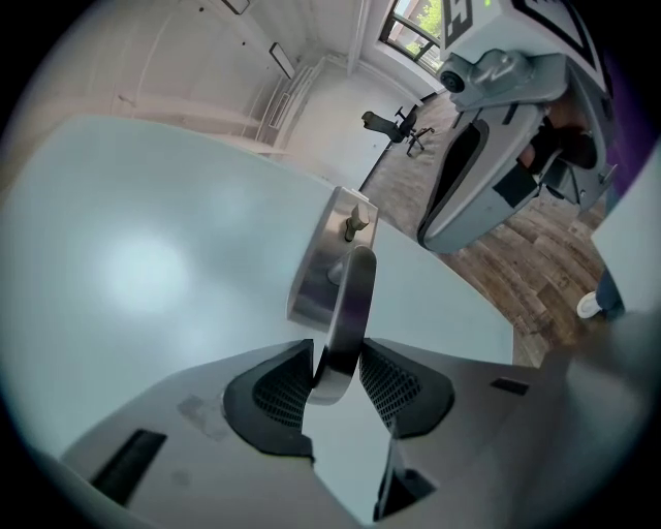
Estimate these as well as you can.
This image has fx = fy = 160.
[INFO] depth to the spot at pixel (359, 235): 0.169 metres
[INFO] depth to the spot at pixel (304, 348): 0.085 metres
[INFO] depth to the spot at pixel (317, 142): 3.354 metres
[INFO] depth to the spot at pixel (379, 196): 2.730 metres
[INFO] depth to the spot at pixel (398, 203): 2.072 metres
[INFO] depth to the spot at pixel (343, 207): 0.182 metres
